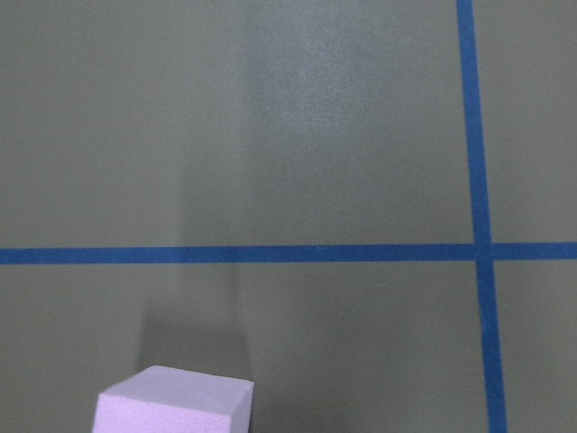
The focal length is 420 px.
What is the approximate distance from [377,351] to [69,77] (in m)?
0.26

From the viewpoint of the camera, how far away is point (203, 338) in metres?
0.25

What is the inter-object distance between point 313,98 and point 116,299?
174 mm

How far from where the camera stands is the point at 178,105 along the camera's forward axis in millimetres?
266

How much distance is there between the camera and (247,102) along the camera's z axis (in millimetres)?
261

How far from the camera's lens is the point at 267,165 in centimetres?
25.5

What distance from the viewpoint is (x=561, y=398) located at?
0.22 metres

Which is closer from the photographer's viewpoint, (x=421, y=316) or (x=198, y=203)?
(x=421, y=316)

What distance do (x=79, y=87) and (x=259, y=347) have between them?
206mm

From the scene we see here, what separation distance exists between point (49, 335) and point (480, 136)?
0.946ft

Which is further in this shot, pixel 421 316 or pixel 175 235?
pixel 175 235

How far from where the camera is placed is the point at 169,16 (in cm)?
27.4

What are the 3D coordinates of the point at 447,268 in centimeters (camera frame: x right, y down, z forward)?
(9.0, 3.0, 23.6)

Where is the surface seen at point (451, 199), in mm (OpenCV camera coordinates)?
(94, -9, 240)

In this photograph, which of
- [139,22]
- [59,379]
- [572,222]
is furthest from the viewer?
[139,22]

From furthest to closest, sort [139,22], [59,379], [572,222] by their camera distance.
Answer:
1. [139,22]
2. [59,379]
3. [572,222]

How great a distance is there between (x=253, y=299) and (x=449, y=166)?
0.456 feet

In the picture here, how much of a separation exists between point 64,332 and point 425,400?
219 millimetres

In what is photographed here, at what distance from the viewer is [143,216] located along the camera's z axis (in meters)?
0.26

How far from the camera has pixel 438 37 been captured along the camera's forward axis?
252mm

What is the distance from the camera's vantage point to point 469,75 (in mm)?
246

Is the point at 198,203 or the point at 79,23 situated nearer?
the point at 198,203

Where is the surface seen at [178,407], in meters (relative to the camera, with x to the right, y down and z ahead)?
(-0.048, 0.084, 0.181)
